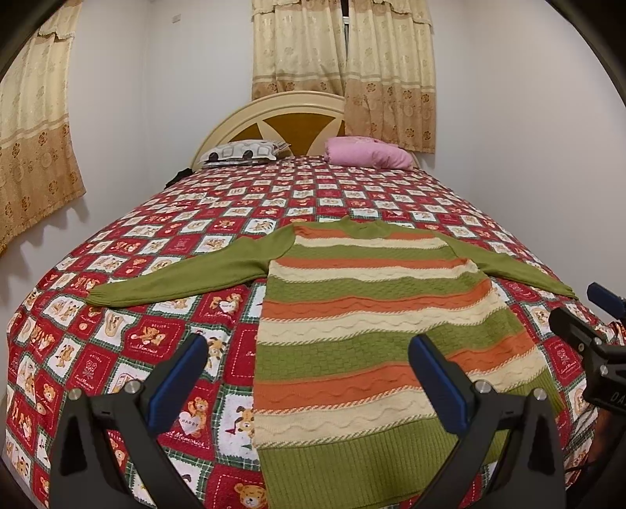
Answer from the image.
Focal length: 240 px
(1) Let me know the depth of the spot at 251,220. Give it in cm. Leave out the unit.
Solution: 63.1
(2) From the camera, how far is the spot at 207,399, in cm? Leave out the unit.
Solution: 22.1
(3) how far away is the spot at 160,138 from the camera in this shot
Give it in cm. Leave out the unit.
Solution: 169.6
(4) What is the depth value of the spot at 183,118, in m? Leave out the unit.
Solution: 1.615
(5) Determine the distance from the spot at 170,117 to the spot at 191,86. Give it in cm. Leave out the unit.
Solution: 34.0
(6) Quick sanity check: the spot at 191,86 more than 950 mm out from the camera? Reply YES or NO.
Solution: YES.
